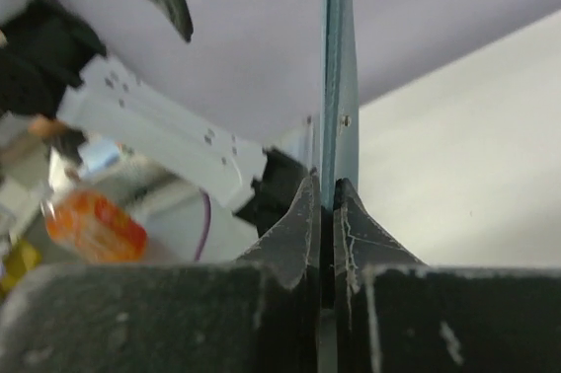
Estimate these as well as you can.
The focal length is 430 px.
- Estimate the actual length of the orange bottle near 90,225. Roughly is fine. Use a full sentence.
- The length of the orange bottle near 90,225 is about 17 cm.
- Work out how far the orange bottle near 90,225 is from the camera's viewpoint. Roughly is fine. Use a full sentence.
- From the lens, the orange bottle near 90,225 is about 71 cm away.
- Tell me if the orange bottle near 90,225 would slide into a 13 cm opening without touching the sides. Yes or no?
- yes
